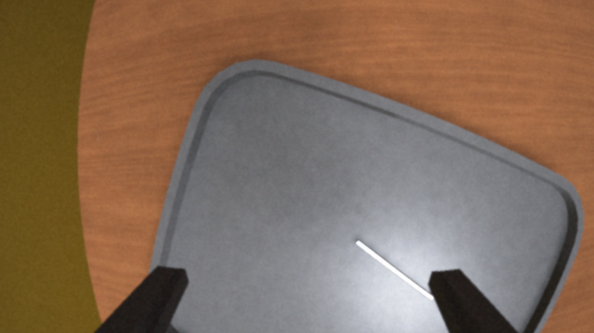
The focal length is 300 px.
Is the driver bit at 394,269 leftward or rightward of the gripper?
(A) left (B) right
B

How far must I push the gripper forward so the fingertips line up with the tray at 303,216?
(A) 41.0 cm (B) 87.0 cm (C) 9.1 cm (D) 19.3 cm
C

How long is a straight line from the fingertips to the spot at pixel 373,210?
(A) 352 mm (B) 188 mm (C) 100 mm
C

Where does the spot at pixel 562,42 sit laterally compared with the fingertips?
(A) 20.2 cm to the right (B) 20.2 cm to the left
A

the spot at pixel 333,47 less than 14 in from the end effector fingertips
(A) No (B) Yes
B

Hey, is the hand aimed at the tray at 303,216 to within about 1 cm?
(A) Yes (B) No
B

